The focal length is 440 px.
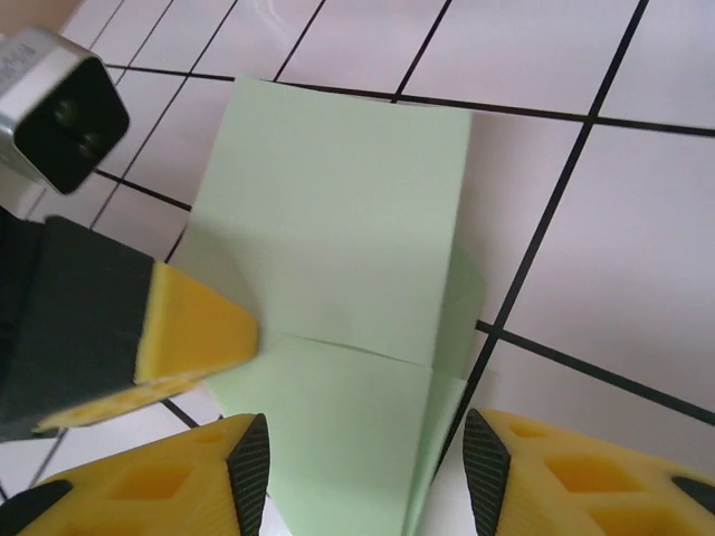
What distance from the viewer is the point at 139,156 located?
13.18 inches

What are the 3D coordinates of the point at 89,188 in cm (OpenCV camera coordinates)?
(-21.3, -6.8, 34.9)

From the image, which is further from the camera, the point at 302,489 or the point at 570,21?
the point at 570,21

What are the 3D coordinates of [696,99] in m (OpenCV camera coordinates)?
(0.132, -0.067, 0.170)

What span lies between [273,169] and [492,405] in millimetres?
125

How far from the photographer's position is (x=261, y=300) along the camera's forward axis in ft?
0.535

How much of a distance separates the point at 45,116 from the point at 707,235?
22.5cm

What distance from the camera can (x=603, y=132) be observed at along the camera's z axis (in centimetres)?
18.1

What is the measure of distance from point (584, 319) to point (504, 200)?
2.37 inches

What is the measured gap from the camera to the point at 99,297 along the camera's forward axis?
12.1 centimetres

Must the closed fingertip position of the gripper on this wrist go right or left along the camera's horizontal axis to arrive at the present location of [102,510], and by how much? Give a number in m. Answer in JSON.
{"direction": "left", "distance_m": 0.036}

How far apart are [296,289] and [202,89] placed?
240mm

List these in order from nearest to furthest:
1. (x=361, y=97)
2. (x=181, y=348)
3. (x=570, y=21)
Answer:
(x=181, y=348)
(x=570, y=21)
(x=361, y=97)

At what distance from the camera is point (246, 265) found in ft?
0.552

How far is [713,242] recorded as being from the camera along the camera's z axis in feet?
0.490

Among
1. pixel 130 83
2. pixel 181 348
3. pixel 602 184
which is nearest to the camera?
pixel 181 348

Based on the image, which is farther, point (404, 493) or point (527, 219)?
point (527, 219)

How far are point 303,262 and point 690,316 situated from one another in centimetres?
13.4

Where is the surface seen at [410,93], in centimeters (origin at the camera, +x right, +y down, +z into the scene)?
(2.9, -9.7, 23.7)

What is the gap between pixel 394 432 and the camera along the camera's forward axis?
0.495 ft

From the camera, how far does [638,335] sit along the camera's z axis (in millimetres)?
149

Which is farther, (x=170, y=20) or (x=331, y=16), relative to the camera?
(x=170, y=20)

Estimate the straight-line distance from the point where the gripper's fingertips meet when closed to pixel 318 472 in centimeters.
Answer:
6.7

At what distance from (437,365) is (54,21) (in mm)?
641

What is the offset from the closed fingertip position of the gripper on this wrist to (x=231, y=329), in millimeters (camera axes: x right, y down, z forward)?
(-42, -16, 48)

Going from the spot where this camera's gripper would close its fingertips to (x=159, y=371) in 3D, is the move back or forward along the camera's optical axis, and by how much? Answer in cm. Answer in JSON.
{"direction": "forward", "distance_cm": 2.6}

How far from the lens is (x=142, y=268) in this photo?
125mm
